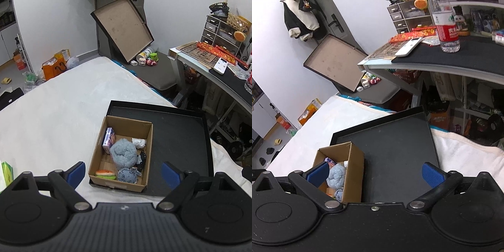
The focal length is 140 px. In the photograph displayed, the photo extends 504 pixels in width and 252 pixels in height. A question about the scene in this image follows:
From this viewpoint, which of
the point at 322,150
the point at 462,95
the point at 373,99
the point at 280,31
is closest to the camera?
the point at 322,150

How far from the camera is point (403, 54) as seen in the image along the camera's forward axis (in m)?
0.397

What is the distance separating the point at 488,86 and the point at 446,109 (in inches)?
11.87

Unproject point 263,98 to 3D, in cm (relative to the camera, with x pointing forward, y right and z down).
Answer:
(207.5, -216.1, -53.7)

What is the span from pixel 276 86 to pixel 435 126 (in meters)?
1.705

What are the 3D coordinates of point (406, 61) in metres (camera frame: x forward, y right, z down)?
(0.385, 0.083, -0.187)

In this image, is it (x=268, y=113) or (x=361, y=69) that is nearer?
(x=361, y=69)

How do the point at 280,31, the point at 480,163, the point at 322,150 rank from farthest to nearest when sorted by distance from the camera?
the point at 280,31 > the point at 322,150 > the point at 480,163

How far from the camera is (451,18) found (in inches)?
10.12

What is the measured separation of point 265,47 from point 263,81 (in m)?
0.403

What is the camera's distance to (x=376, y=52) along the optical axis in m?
0.554

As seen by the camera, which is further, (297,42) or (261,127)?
(261,127)

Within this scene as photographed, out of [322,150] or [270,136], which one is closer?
[322,150]

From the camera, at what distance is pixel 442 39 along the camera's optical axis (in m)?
0.318

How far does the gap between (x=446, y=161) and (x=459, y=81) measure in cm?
45.3

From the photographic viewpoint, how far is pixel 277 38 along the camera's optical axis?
1137 millimetres

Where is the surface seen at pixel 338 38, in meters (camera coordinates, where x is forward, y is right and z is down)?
(0.930, -0.302, -0.672)

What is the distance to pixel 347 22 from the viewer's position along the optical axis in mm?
955

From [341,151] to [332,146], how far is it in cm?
3.4

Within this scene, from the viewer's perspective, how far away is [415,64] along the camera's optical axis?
37.3 centimetres

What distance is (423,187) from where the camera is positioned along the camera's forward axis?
35.3 cm

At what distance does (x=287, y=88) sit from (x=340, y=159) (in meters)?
1.454

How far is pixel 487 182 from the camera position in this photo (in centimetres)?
6.8
